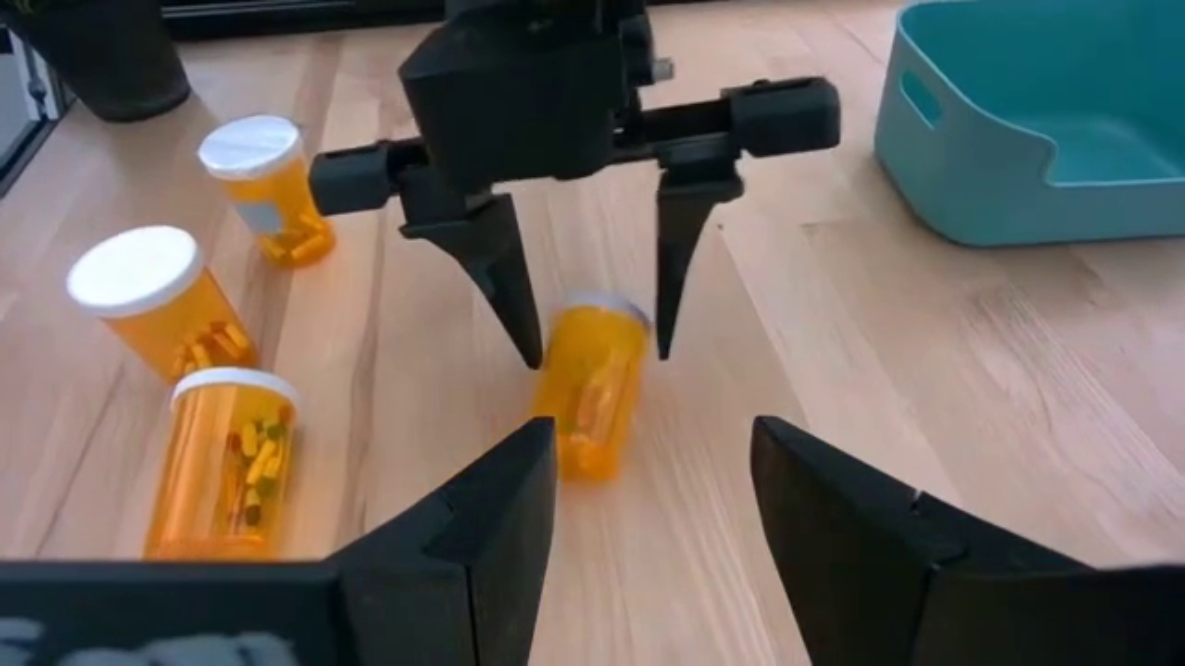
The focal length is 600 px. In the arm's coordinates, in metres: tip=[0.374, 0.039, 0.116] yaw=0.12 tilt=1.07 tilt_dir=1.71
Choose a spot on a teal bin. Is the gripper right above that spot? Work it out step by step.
Teal bin: at (1013, 135)
Spot straight below the gripper: (639, 631)
Gap right in the picture ≈ 0.173 m
Gap up in the picture ≈ 0.186 m
Picture right, in the arm's axes = (cos(yaw), sin(yaw)) = (cos(0.12), sin(0.12)) = (0.993, 0.120)
Picture up, in the arm's axes = (-sin(yaw), cos(yaw)) = (-0.120, 0.993)
Move = gap right · picture right + gap up · picture up = 0.173 · (0.993, 0.120) + 0.186 · (-0.120, 0.993) = (0.149, 0.205) m
Goal = tip + move = (0.374, 0.039) + (0.149, 0.205) = (0.523, 0.244) m
Length of the move = √(0.149² + 0.205²) = 0.253 m
Lined up (within 0.02 m)? 0.253 ≥ 0.02, so no
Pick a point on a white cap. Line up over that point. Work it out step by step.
White cap: at (137, 269)
Spot straight below the gripper: (639, 631)
Gap right in the picture ≈ -0.188 m
Gap up in the picture ≈ 0.109 m
Picture right, in the arm's axes = (cos(yaw), sin(yaw)) = (cos(0.12), sin(0.12)) = (0.993, 0.120)
Picture up, in the arm's axes = (-sin(yaw), cos(yaw)) = (-0.120, 0.993)
Move = gap right · picture right + gap up · picture up = -0.188 · (0.993, 0.120) + 0.109 · (-0.120, 0.993) = (-0.200, 0.086) m
Goal = tip + move = (0.374, 0.039) + (-0.200, 0.086) = (0.174, 0.125) m
Length of the move = √((-0.200)² + 0.086²) = 0.218 m
Lined up before the move (within 0.02 m)? 0.218 ≥ 0.02, so no
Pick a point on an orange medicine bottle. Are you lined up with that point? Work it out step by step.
Orange medicine bottle: at (589, 376)
Spot straight below the gripper: (639, 631)
Gap right in the picture ≈ -0.016 m
Gap up in the picture ≈ 0.083 m
Picture right, in the arm's axes = (cos(yaw), sin(yaw)) = (cos(0.12), sin(0.12)) = (0.993, 0.120)
Picture up, in the arm's axes = (-sin(yaw), cos(yaw)) = (-0.120, 0.993)
Move = gap right · picture right + gap up · picture up = -0.016 · (0.993, 0.120) + 0.083 · (-0.120, 0.993) = (-0.026, 0.080) m
Goal = tip + move = (0.374, 0.039) + (-0.026, 0.080) = (0.348, 0.119) m
Length of the move = √((-0.026)² + 0.080²) = 0.084 m
Lined up (within 0.02 m)? 0.084 ≥ 0.02, so no
